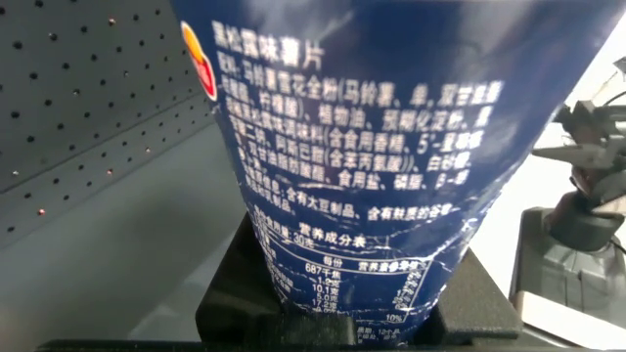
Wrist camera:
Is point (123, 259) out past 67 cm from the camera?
No
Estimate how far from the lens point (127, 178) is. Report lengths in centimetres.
About 35 cm.
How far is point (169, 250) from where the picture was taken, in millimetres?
297 mm from the camera.
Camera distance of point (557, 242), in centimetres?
I'd estimate 41 cm.
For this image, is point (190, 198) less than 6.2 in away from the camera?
No
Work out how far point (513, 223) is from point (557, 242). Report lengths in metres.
It comes to 0.05 m.
